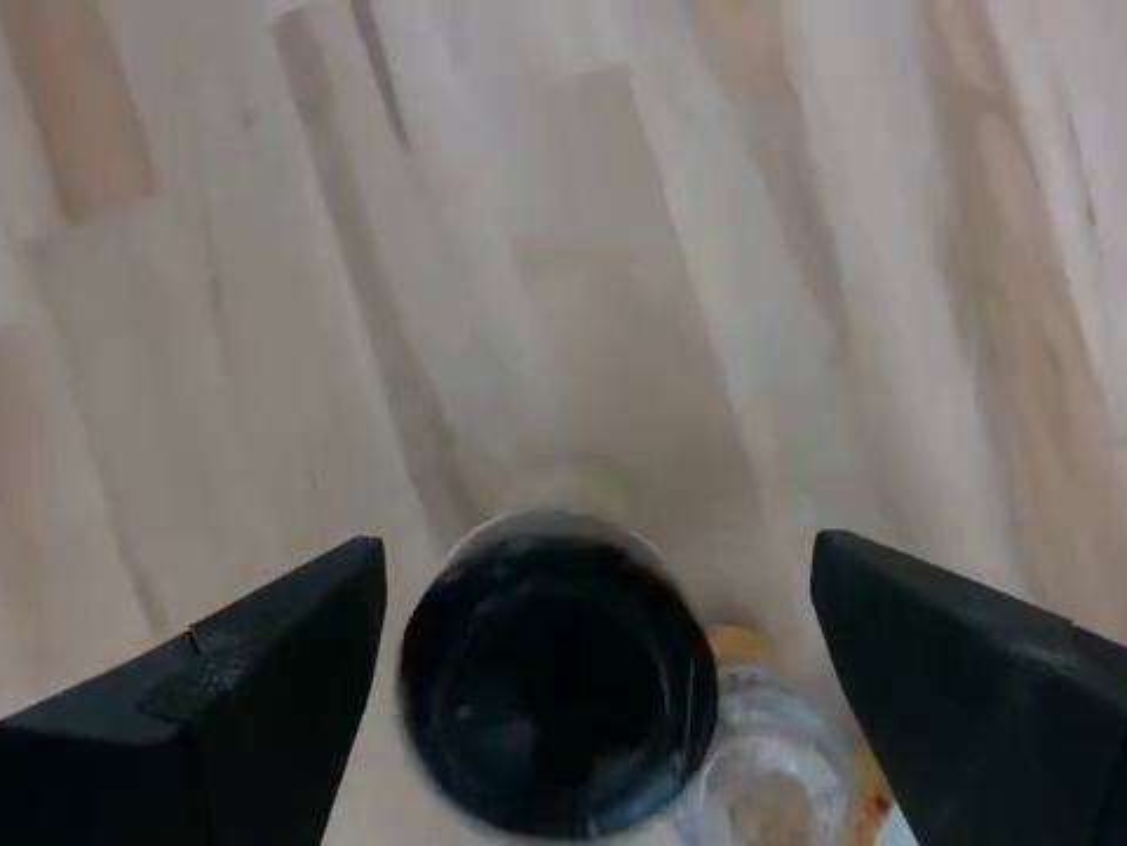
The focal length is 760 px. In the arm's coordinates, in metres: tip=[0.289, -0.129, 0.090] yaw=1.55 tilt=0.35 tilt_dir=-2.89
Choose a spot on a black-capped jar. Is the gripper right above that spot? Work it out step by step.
Black-capped jar: at (559, 677)
Where the gripper would land: (592, 562)
Offset right in the image ≈ -0.004 m
Offset up in the image ≈ -0.013 m
Image right, in the arm's axes = (cos(yaw), sin(yaw)) = (cos(1.55), sin(1.55)) = (0.021, 1.000)
Image up, in the arm's axes = (-sin(yaw), cos(yaw)) = (-1.000, 0.021)
Move = offset right × image right + offset up × image up = -0.004 × (0.021, 1.000) + (-0.013) × (-1.000, 0.021) = (0.013, -0.004) m
Goal = tip + move = (0.289, -0.129) + (0.013, -0.004) = (0.302, -0.133) m
Length of the move = √(0.013² + (-0.004)²) = 0.014 m
Lined up (within 0.02 m)? 0.014 < 0.02, so yes
